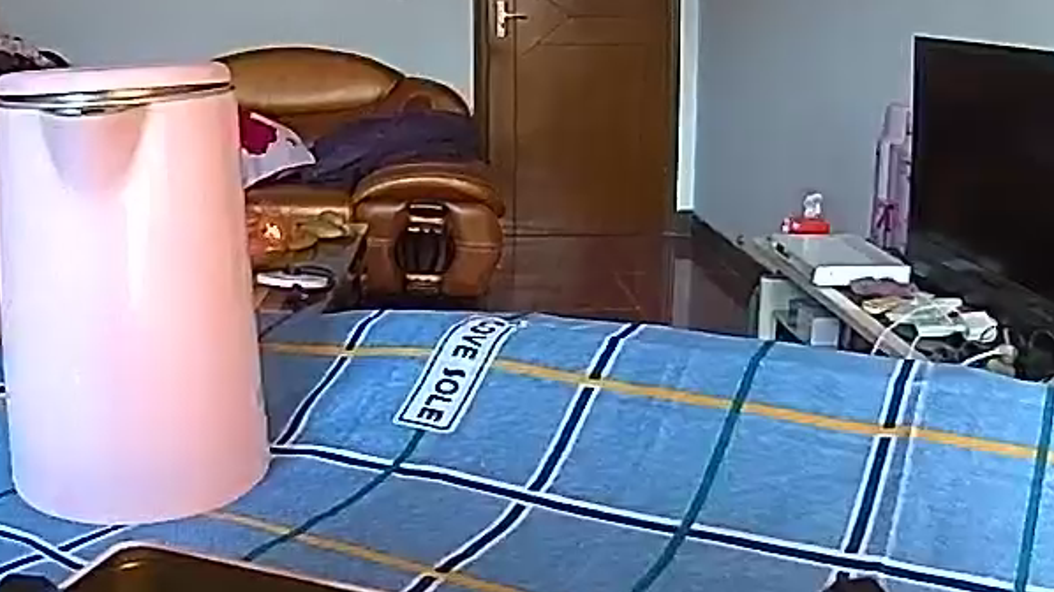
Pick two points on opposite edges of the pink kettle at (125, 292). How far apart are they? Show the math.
True size ≈ 12.4 cm
Edges: (0, 304), (251, 281)
Apparent size = sqrt((251 - 0)^2 + (304 - 281)^2) = 252 px
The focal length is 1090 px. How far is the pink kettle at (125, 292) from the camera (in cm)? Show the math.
Depth = focal length * true size / apparent size = 1090 * 12.4 / 252 = 53.6 cm
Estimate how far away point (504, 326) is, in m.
0.608
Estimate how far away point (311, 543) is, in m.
0.480
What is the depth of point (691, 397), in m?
0.536
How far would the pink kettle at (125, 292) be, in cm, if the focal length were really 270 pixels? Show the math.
Depth = focal length * true size / apparent size = 270 * 12.4 / 252 = 13.3 cm
